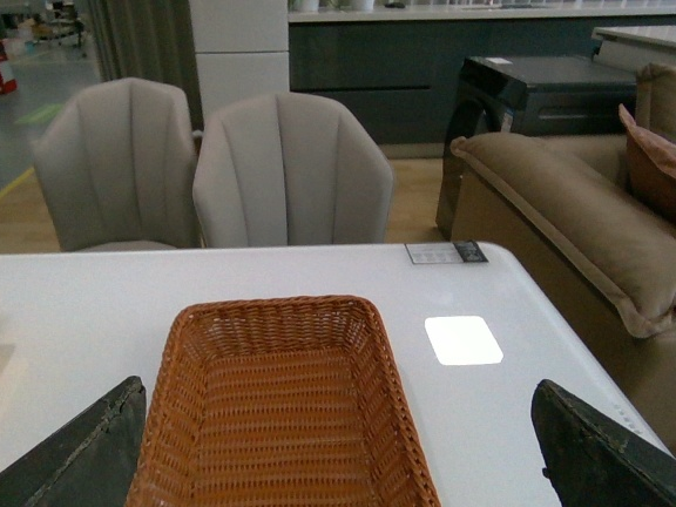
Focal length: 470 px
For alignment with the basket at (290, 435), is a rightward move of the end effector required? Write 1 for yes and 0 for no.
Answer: 0
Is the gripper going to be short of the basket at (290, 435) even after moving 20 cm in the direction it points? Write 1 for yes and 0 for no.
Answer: 1
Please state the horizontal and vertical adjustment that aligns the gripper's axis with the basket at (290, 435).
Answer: left by 1.9 cm, then down by 30.4 cm
